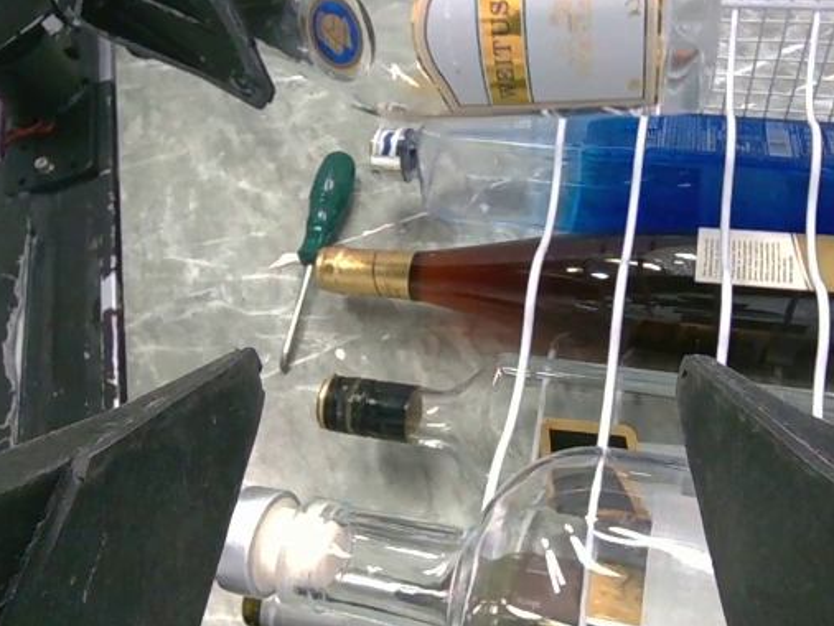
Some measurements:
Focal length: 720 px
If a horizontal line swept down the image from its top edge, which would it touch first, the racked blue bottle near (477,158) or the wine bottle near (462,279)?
the racked blue bottle
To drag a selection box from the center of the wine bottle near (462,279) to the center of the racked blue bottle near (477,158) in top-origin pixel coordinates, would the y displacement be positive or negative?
negative
